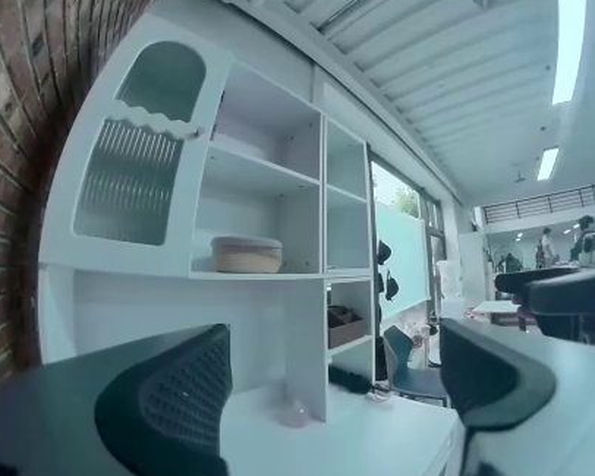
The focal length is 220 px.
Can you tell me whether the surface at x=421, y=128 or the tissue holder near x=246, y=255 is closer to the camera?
the tissue holder near x=246, y=255

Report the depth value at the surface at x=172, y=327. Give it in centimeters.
~70.3 cm

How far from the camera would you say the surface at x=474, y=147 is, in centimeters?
~237.4 cm

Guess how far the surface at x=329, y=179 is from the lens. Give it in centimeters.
~112.5 cm

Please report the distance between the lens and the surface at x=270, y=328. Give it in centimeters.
~93.8 cm

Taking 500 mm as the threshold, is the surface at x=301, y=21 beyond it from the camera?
yes

